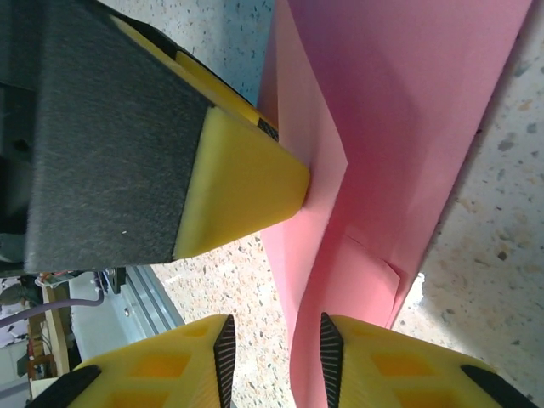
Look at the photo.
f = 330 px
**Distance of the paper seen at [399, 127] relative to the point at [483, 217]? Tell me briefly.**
Roughly 0.034 m.

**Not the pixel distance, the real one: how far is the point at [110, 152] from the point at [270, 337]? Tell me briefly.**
Just about 0.132 m.

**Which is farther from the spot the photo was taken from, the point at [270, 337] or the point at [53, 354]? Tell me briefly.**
the point at [53, 354]

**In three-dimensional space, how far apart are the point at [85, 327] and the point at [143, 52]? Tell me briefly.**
Close to 0.755 m.

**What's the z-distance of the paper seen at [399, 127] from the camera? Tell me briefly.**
Around 0.098 m.

